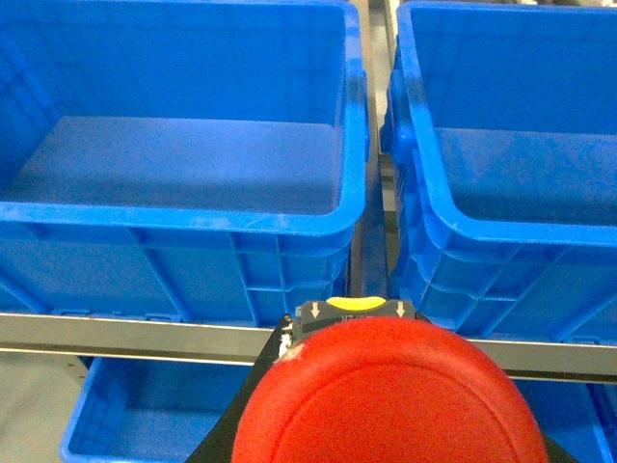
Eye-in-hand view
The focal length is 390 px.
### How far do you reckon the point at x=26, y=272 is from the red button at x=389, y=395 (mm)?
315

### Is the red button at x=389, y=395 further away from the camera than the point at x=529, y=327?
no

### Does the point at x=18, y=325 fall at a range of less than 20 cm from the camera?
no

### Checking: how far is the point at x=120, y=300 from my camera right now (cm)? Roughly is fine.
32

